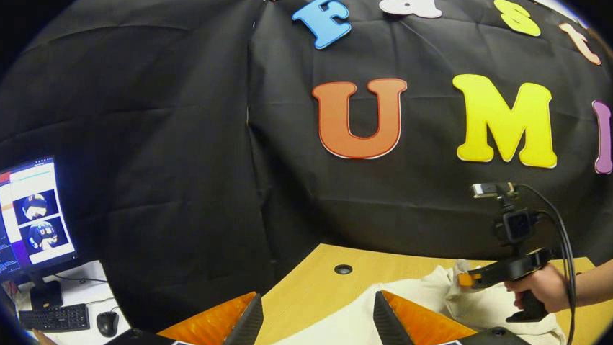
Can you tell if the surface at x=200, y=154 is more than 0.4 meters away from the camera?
yes
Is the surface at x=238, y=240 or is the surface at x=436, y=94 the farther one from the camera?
the surface at x=238, y=240
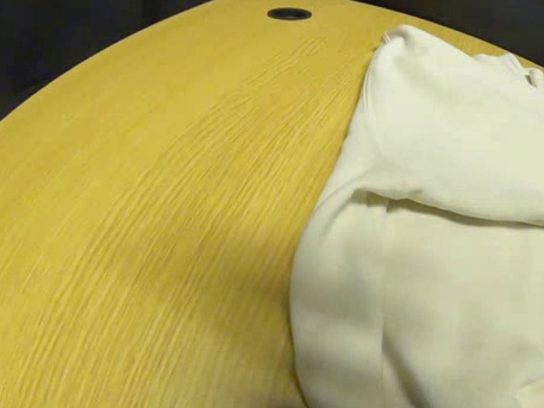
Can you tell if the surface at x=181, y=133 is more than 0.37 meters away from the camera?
no
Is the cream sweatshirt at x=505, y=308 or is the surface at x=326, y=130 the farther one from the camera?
the surface at x=326, y=130
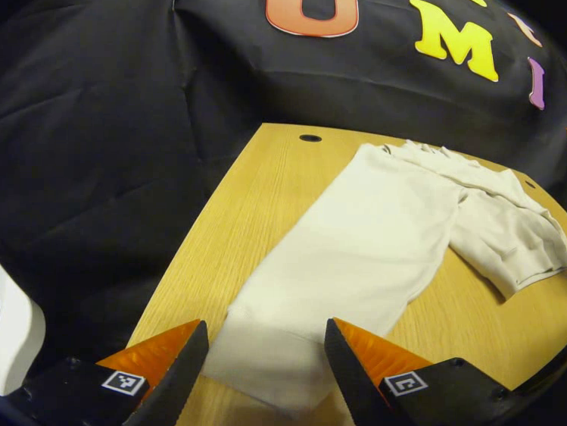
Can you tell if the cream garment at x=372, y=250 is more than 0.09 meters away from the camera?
yes
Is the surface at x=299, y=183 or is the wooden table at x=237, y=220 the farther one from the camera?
the surface at x=299, y=183
